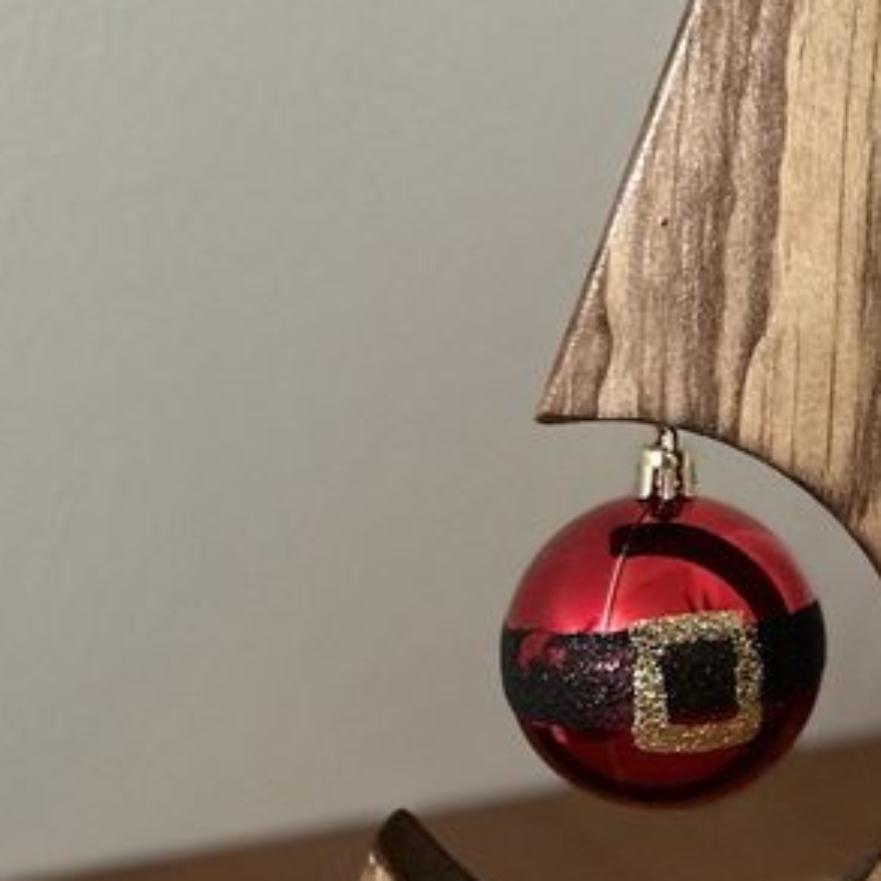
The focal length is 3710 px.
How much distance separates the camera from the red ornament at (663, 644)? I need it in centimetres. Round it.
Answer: 69 centimetres
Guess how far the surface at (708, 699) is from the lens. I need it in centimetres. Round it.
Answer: 69 centimetres
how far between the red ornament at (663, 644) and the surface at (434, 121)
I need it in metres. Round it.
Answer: 0.20 metres
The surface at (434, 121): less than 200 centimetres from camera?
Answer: yep
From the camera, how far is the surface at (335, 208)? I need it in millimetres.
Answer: 837 millimetres
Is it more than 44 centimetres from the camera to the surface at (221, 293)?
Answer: yep
